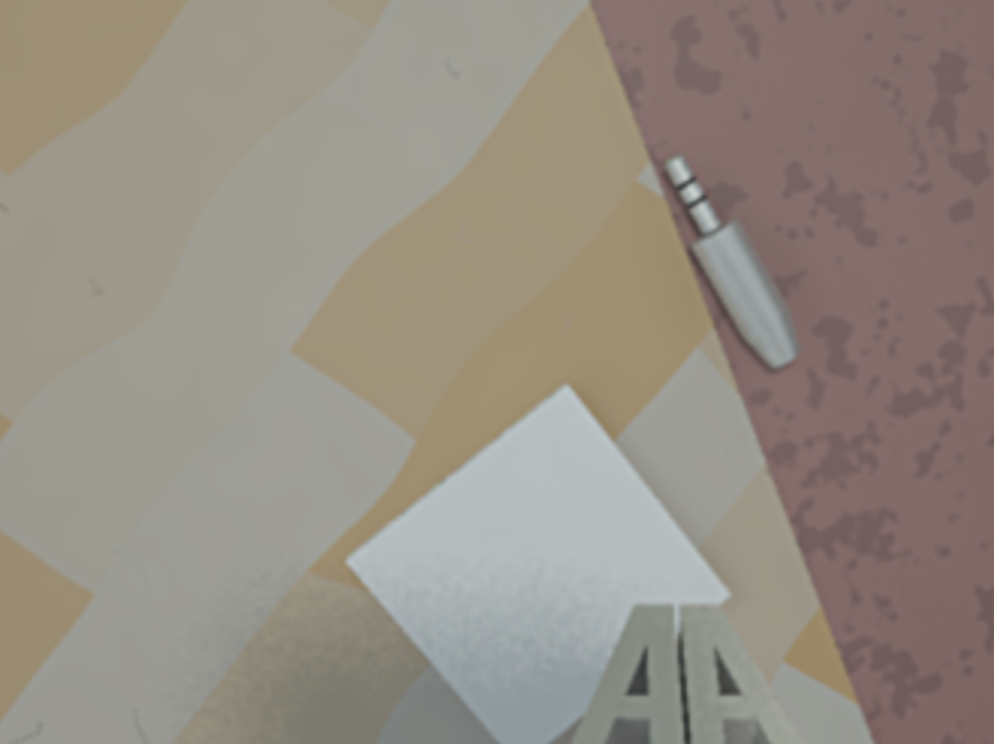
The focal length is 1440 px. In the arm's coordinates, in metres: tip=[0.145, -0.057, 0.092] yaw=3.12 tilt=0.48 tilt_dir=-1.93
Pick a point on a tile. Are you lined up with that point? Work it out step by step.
Tile: pixel (531, 570)
Going straight down, the gripper lands at: (560, 509)
Gap right in the picture ≈ -0.006 m
Gap up in the picture ≈ -0.010 m
Picture right, in the arm's axes = (cos(yaw), sin(yaw)) = (cos(3.12), sin(3.12)) = (-1.000, 0.022)
Picture up, in the arm's axes = (-sin(yaw), cos(yaw)) = (-0.022, -1.000)
Move = gap right * picture right + gap up * picture up = -0.006 * (-1.000, 0.022) + (-0.010) * (-0.022, -1.000) = (0.006, 0.010) m
New position = tip + move = (0.145, -0.057) + (0.006, 0.010) = (0.151, -0.047) m
Length of the move = sqrt(0.006^2 + 0.010^2) = 0.012 m
Lined up (within 0.02 m)? 0.012 < 0.02, so yes
